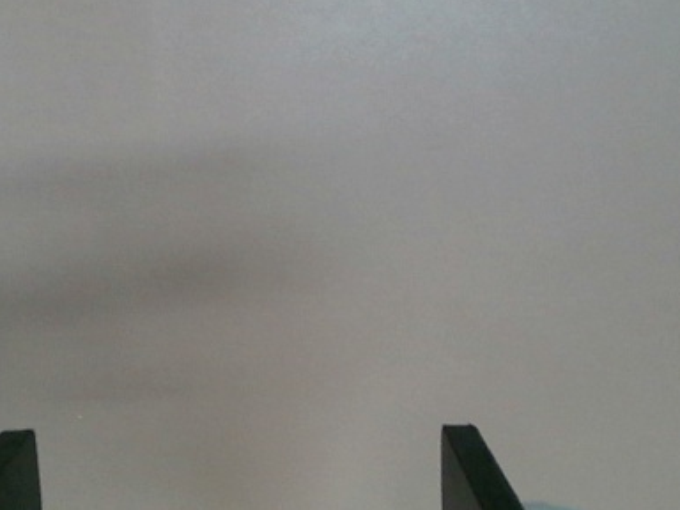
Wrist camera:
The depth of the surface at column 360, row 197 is 62cm.
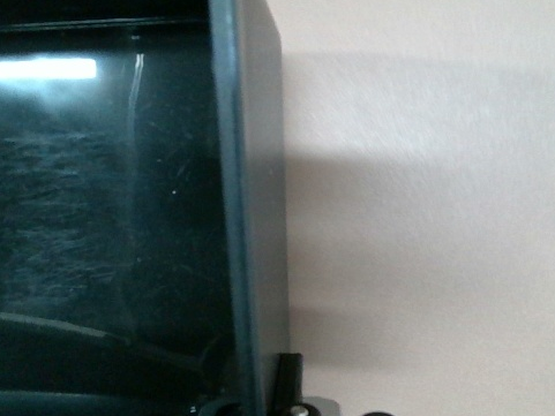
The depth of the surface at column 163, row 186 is 20cm.
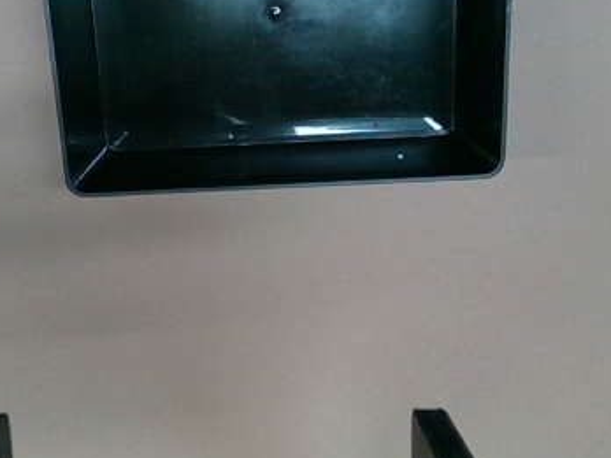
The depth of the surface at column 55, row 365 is 65cm.
